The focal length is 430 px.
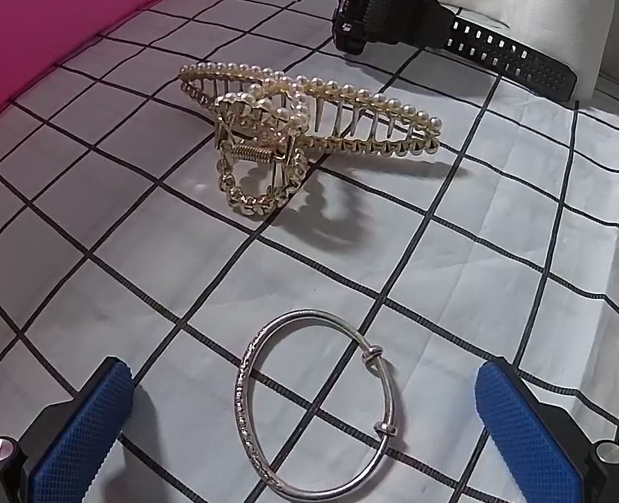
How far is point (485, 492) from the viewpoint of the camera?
0.096 meters

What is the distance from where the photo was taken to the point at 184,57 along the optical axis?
8.43 inches

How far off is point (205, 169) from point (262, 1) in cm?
16.9

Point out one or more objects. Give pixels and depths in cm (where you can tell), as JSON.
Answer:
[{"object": "silver bangle", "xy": [317, 407]}, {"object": "pearl hair clip", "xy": [295, 135], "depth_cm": 13.1}, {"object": "black watch", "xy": [413, 18], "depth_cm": 17.1}]

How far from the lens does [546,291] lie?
13.1 centimetres

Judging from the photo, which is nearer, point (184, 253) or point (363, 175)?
point (184, 253)

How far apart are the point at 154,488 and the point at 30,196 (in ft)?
0.441

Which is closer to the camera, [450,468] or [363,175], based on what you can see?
[450,468]

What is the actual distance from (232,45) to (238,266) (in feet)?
0.488

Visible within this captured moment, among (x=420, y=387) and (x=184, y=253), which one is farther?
(x=184, y=253)

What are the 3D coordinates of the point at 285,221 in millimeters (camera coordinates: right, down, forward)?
(-8, -11, 149)

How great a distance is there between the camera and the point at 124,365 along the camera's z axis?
4.27 inches

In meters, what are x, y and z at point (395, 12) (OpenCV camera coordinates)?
(0.040, -0.110, 0.170)

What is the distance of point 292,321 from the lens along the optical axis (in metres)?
0.127

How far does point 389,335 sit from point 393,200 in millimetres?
53

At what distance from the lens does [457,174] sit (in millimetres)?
162

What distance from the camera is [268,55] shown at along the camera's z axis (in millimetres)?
212

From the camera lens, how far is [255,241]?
144 mm
